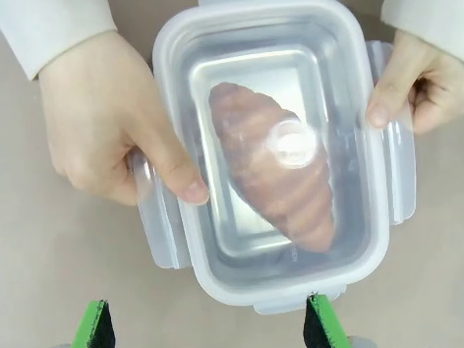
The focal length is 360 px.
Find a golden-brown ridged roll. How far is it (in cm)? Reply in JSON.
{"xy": [275, 156], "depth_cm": 24.7}
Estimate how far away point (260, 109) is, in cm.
24.5
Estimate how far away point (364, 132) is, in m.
0.218
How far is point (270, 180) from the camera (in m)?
0.251
